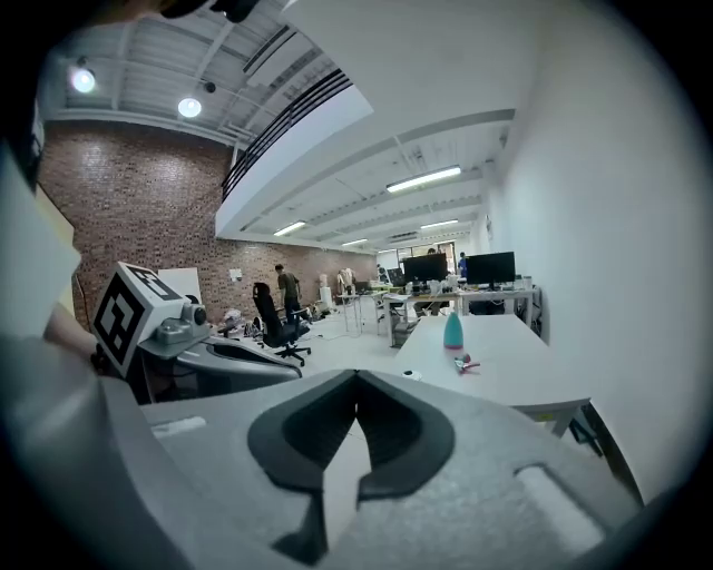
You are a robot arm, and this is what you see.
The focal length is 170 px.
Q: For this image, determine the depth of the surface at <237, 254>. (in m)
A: That's 3.669 metres.
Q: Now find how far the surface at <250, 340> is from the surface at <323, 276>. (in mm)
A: It's about 3492 millimetres.
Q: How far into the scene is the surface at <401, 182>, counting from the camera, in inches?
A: The camera is 89.0 inches from the surface at <401, 182>.
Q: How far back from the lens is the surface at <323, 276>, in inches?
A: 238.6 inches from the camera.
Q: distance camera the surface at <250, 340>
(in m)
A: Estimated at 3.037 metres.
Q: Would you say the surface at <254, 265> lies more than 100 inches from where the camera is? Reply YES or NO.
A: YES.
